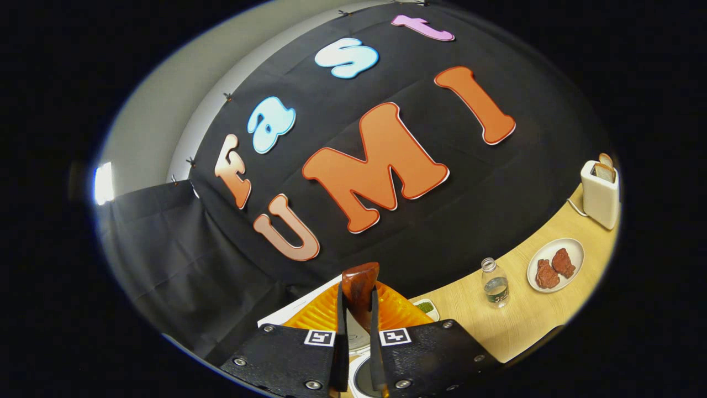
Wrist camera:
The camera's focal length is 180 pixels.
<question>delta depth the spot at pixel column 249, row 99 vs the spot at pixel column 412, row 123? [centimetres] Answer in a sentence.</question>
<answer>With the spot at pixel column 412, row 123 set to zero depth, the spot at pixel column 249, row 99 sits at 10.6 centimeters.</answer>
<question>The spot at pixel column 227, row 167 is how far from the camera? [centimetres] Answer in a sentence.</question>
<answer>The spot at pixel column 227, row 167 has a depth from the camera of 65.6 centimeters.</answer>
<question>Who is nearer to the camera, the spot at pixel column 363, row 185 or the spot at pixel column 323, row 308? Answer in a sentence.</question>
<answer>Between the spot at pixel column 363, row 185 and the spot at pixel column 323, row 308, the one closer to the camera is the spot at pixel column 323, row 308.</answer>
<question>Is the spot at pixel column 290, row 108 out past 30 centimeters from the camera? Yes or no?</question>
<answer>yes</answer>
